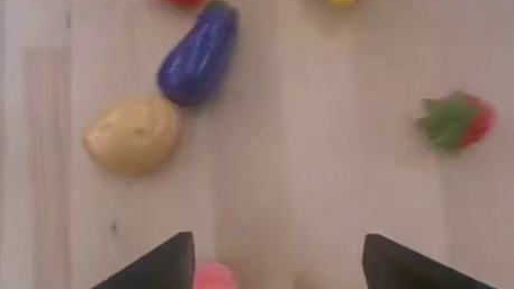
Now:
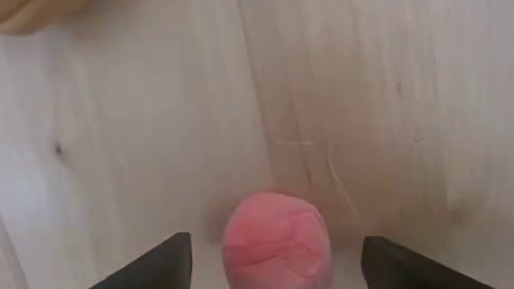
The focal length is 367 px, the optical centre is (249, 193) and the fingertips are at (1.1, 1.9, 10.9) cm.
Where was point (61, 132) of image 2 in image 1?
[118, 220]
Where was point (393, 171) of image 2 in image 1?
[272, 254]
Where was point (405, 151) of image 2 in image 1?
[277, 247]
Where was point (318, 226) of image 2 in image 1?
[232, 278]
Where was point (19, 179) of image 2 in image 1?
[89, 238]
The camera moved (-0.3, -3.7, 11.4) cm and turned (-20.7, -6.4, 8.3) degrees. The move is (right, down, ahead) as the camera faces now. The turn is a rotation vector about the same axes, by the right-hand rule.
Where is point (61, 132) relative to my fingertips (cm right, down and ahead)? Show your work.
In image 1: (118, 220)
Lens distortion: small
Without the rotation = (118, 220) rotated by (20.7, 6.4, -8.3) degrees = (155, 102)
Shift in x = 155 - 61 = 94 px
Pixels from centre = 155 - 249 = -94 px
Depth = (focal length × move right - pixels from centre × move ahead) / shift = (367 × (-0.3) - (-94) × 11.4) / 94 = (-110.1 - (-1071.6)) / 94 = 961.5 / 94 = 10.2 cm
Right of the camera = (x - centre x) × depth / focal length = (61 - 249) × 10.2 / 367 = -5.2 cm
Down from the camera = (y - centre y) × depth / focal length = (132 - 193) × 10.2 / 367 = -1.7 cm
Offset = (right, down, depth) - fingertips = (-5.2, -1.7, 10.2) - (1.1, 1.9, 10.9) = (-6.3, -3.6, -0.7) cm
Is that point where the fingertips would close? no
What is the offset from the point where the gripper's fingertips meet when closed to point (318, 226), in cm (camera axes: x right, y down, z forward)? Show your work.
In image 1: (232, 278)
Lens distortion: small
Without the rotation = (232, 278) rotated by (20.7, 6.4, -8.3) degrees = (276, 143)
Shift in y = 143 - 226 = -83 px
Pixels from centre = 143 - 193 = -50 px
Depth = (focal length × move down - pixels from centre × move ahead) / shift = (367 × (-3.7) - (-50) × 11.4) / (-83) = (-1357.9 - (-570)) / (-83) = -787.9 / (-83) = 9.5 cm
Right of the camera = (x - centre x) × depth / focal length = (318 - 249) × 9.5 / 367 = 1.8 cm
Down from the camera = (y - centre y) × depth / focal length = (226 - 193) × 9.5 / 367 = 0.9 cm
Offset = (right, down, depth) - fingertips = (1.8, 0.9, 9.5) - (1.1, 1.9, 10.9) = (0.7, -1.0, -1.4) cm
Is that point where the fingertips would close? maybe
